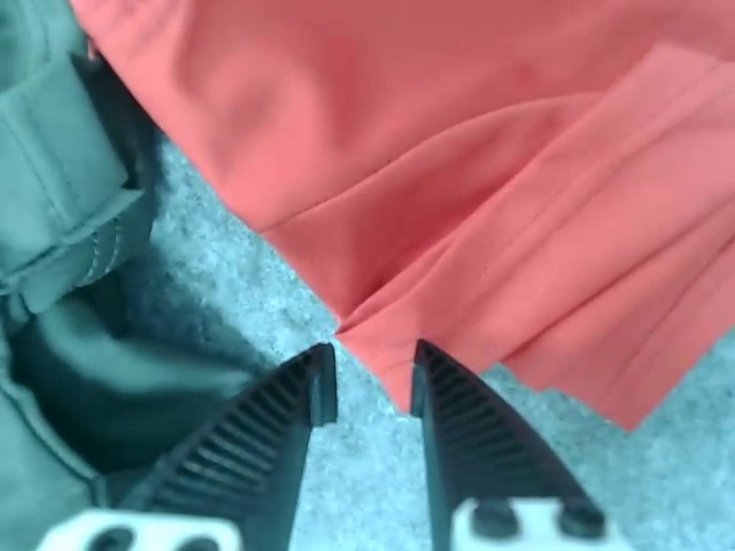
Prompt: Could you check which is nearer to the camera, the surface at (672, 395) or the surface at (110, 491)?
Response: the surface at (110, 491)

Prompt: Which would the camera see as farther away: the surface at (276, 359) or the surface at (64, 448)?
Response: the surface at (276, 359)

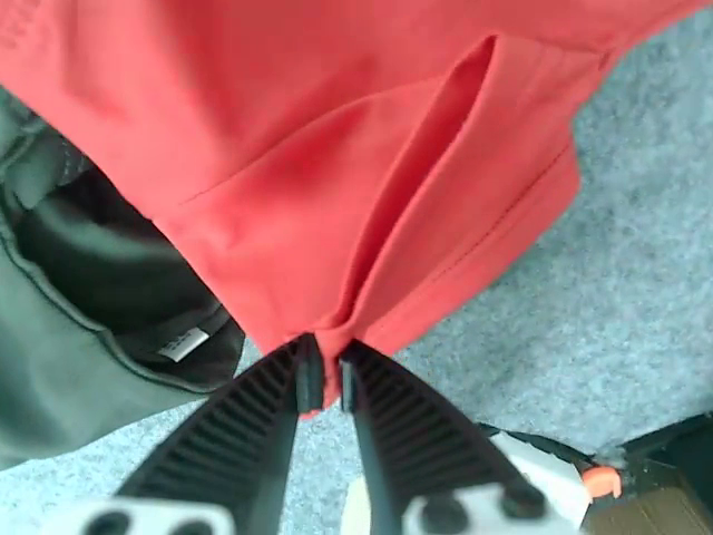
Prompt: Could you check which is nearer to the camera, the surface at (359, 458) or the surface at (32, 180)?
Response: the surface at (32, 180)

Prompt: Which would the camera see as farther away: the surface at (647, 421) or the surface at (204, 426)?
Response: the surface at (647, 421)

